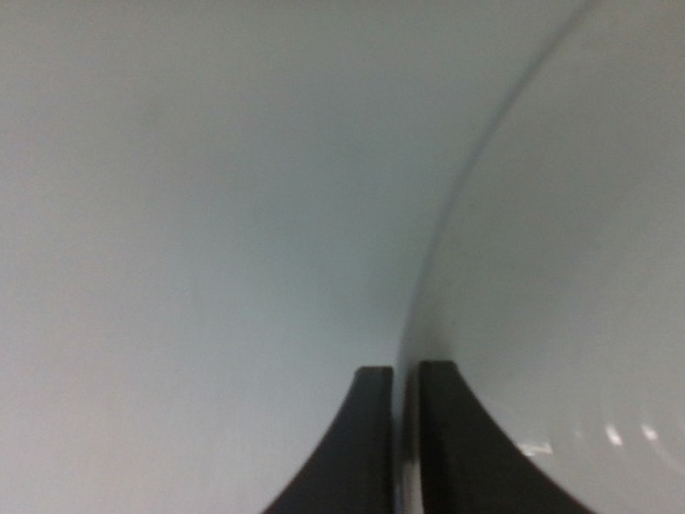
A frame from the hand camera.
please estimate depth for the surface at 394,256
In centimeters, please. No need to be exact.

13 centimeters

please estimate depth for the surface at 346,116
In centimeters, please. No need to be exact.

12 centimeters

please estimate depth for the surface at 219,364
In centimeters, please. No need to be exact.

14 centimeters

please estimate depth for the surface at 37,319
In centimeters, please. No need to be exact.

13 centimeters

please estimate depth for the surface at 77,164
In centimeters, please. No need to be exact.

12 centimeters

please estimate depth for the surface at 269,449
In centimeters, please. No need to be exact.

15 centimeters

